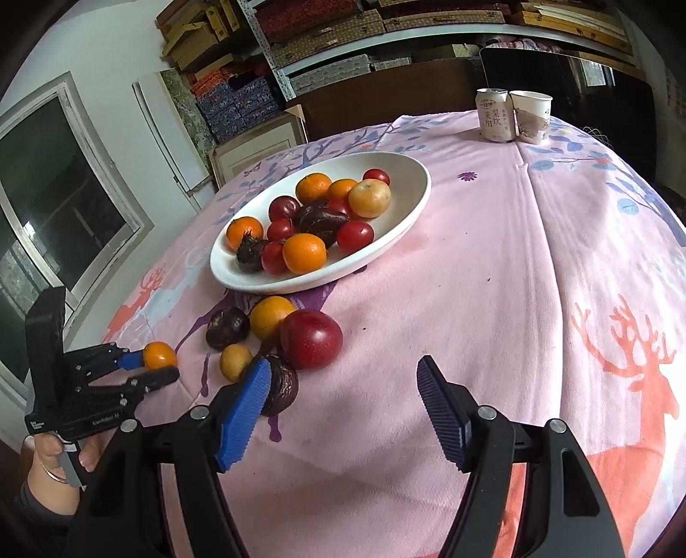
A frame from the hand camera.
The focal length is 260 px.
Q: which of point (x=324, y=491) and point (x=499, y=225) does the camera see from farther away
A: Point (x=499, y=225)
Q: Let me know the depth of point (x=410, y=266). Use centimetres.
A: Approx. 20.8 cm
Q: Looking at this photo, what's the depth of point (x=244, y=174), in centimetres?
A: Approx. 65.4 cm
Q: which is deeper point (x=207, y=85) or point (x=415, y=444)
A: Point (x=207, y=85)
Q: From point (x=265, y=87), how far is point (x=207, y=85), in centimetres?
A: Approx. 42.4 cm
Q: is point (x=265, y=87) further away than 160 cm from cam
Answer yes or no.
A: No
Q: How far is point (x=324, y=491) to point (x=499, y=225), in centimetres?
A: Approx. 24.2 cm
